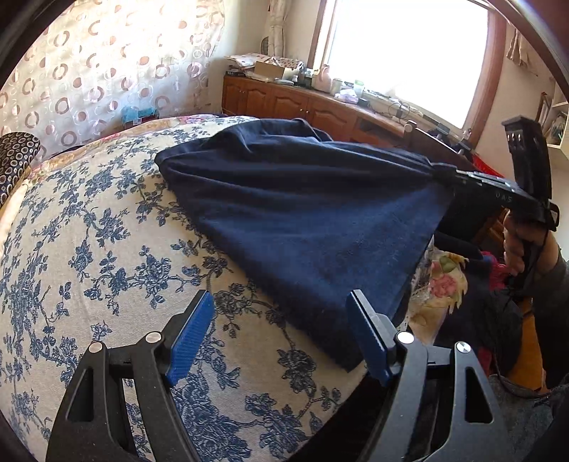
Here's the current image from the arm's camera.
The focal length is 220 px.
<question>Can you tell how far the point at (285,103) is from the camera, in centimetres? Roughly is fine. Answer in JSON.</question>
<answer>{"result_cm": 134}</answer>
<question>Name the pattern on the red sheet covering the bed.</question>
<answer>The sheet is white, with a dark blue floral pattern.</answer>
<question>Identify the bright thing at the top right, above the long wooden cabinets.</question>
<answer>A window</answer>
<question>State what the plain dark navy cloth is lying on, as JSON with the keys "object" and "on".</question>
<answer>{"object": "dark navy cloth", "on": "bed with floral sheet"}</answer>
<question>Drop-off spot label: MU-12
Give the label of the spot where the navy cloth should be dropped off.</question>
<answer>MU-12</answer>
